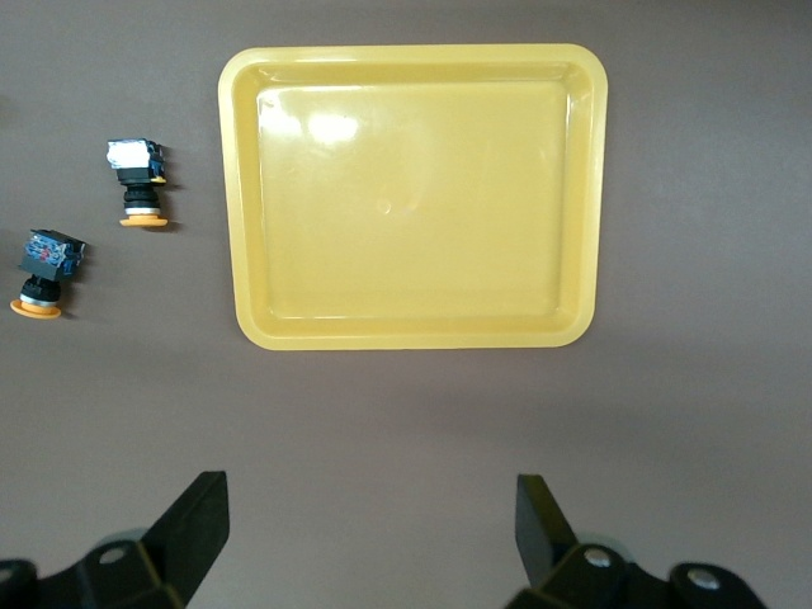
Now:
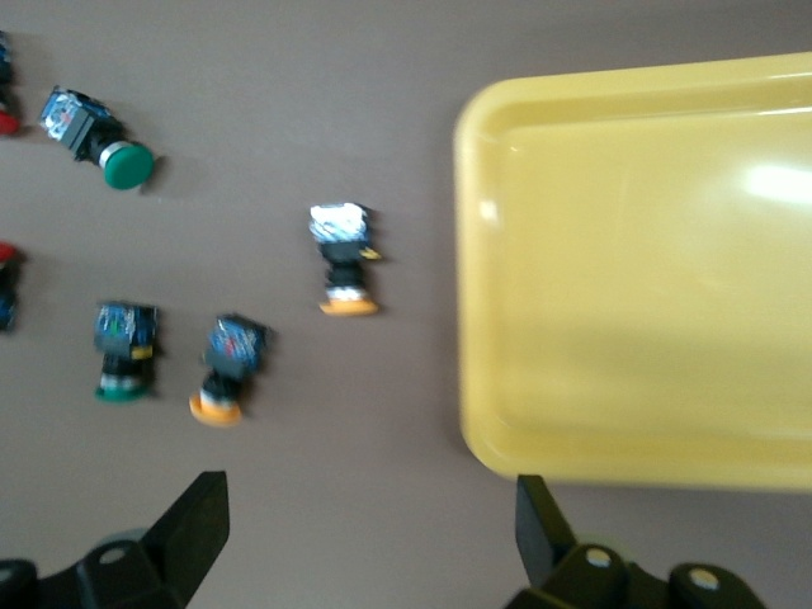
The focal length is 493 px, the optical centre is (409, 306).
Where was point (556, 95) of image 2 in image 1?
[291, 63]
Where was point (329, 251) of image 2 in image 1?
[123, 176]
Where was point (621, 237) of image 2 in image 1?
[350, 173]
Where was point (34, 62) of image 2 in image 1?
out of view
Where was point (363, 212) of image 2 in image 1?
[150, 146]
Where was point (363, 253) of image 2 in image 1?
[153, 178]
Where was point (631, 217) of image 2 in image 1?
[357, 158]
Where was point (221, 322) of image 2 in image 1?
[36, 235]
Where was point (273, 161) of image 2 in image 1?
[78, 102]
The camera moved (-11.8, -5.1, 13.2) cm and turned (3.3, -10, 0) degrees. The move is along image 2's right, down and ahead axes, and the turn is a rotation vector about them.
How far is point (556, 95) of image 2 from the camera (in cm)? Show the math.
In image 1: (291, 63)
Lens distortion: small
With the camera's turn undone = (291, 63) rotated by (-3.3, 10, 0) degrees = (381, 103)
Parallax in x = 381 - 556 = -175 px
Pixels from centre = 381 - 409 = -28 px
Depth = (focal length * move right - pixels from centre * move ahead) / parallax = (493 * (-11.8) - (-28) * 13.2) / (-175) = (-5817.4 - (-369.6)) / (-175) = -5447.8 / (-175) = 31.1 cm
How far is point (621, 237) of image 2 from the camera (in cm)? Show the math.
In image 1: (350, 173)
Lens distortion: small
With the camera's turn undone = (350, 173) rotated by (-3.3, 10, 0) degrees = (437, 204)
Parallax in x = 437 - 621 = -184 px
Pixels from centre = 437 - 409 = 28 px
Depth = (focal length * move right - pixels from centre * move ahead) / parallax = (493 * (-11.8) - 28 * 13.2) / (-184) = (-5817.4 - 369.6) / (-184) = -6187 / (-184) = 33.6 cm
